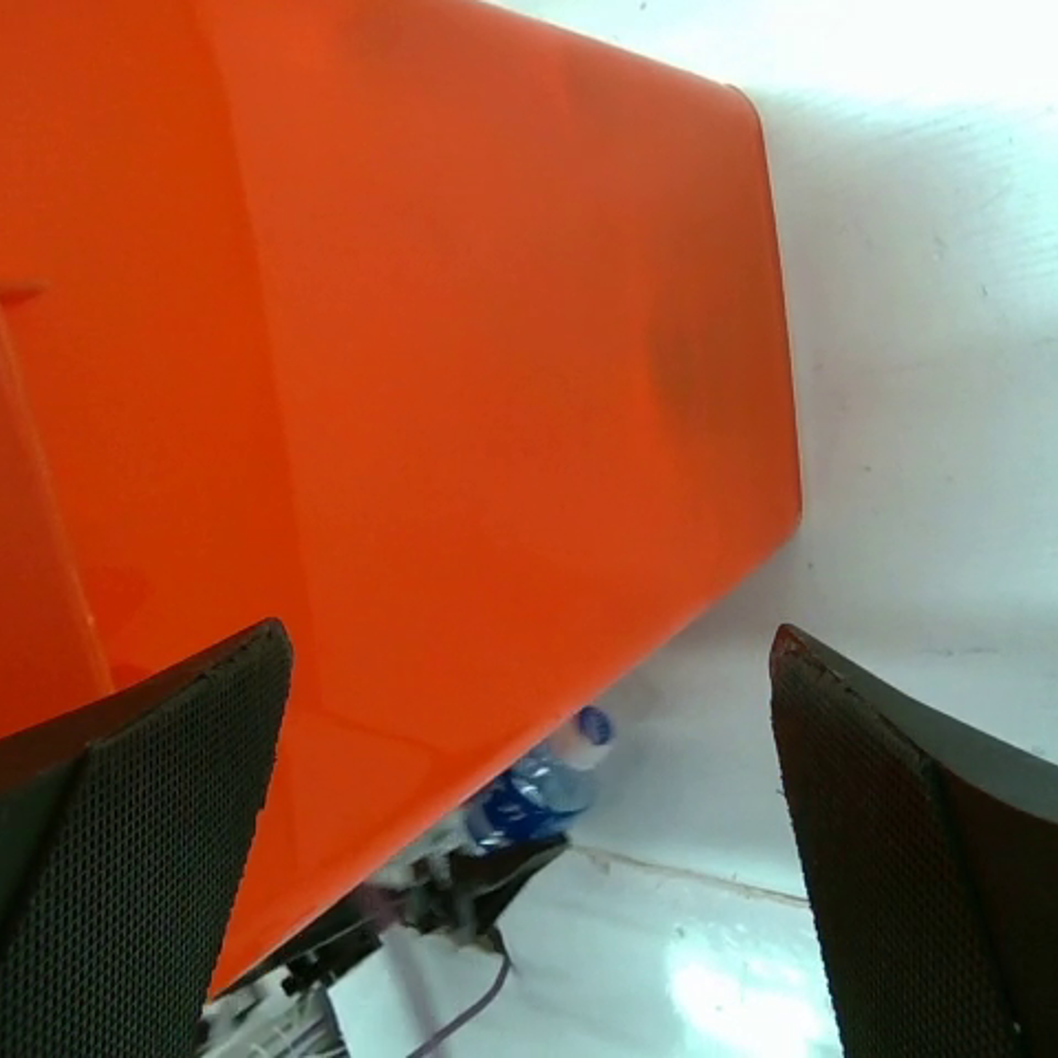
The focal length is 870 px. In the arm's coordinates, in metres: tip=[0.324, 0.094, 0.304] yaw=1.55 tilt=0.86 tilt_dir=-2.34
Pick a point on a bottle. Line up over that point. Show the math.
Bottle: at (532, 803)
Where the gripper would land: (1002, 405)
Offset right in the image ~ -0.194 m
Offset up in the image ~ -0.248 m
Image right, in the arm's axes = (cos(yaw), sin(yaw)) = (cos(1.55), sin(1.55)) = (0.021, 1.000)
Image up, in the arm's axes = (-sin(yaw), cos(yaw)) = (-1.000, 0.021)
Move = offset right * image right + offset up * image up = -0.194 * (0.021, 1.000) + (-0.248) * (-1.000, 0.021) = (0.244, -0.199) m
Goal = tip + move = (0.324, 0.094) + (0.244, -0.199) = (0.568, -0.105) m
Distance to move = sqrt(0.244**2 + (-0.199)**2) = 0.315 m
Lined up already (within 0.02 m)? 0.315 >= 0.02, so no
